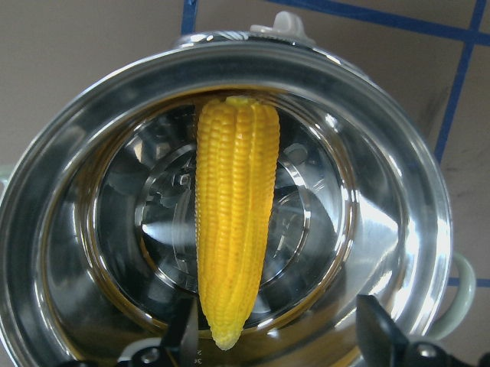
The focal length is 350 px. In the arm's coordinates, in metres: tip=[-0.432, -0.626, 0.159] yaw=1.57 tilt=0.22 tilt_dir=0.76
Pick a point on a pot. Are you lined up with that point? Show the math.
Pot: at (97, 248)
Where the gripper would land: (251, 250)
Offset right in the image ≈ -0.098 m
Offset up in the image ≈ -0.002 m
Image right, in the arm's axes = (cos(yaw), sin(yaw)) = (cos(1.57), sin(1.57)) = (0.001, 1.000)
Image up, in the arm's axes = (-sin(yaw), cos(yaw)) = (-1.000, 0.001)
Move = offset right × image right + offset up × image up = -0.098 × (0.001, 1.000) + (-0.002) × (-1.000, 0.001) = (0.002, -0.098) m
Target = tip + move = (-0.432, -0.626) + (0.002, -0.098) = (-0.430, -0.724) m
Distance to move = √(0.002² + (-0.098)²) = 0.098 m
Lined up (within 0.02 m)? 0.098 ≥ 0.02, so no
